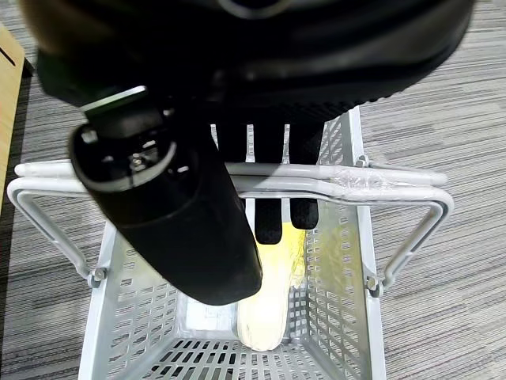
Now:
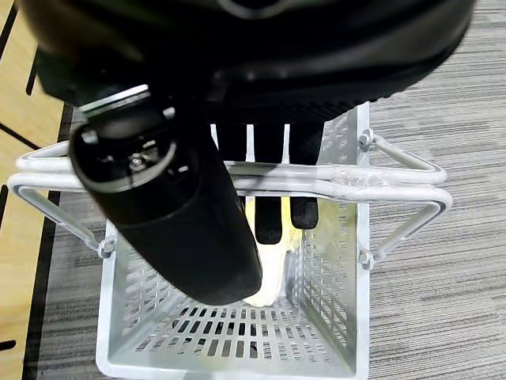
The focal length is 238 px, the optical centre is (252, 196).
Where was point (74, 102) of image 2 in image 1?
on the gripper
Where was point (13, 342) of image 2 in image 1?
out of view
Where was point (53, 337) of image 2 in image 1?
out of view
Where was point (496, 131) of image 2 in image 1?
[428, 136]
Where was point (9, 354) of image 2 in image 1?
out of view
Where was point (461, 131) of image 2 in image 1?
[398, 138]
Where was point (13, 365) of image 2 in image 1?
out of view
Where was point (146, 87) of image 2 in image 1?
on the gripper
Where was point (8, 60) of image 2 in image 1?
out of view
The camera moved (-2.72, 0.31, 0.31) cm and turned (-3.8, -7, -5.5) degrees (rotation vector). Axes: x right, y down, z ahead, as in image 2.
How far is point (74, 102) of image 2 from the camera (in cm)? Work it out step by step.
Match in image 1: it moves with the camera, so can't triangulate
Depth ≈ 5.3 cm
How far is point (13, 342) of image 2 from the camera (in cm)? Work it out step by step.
Match in image 1: out of view, so can't triangulate
Depth ≈ 46.9 cm
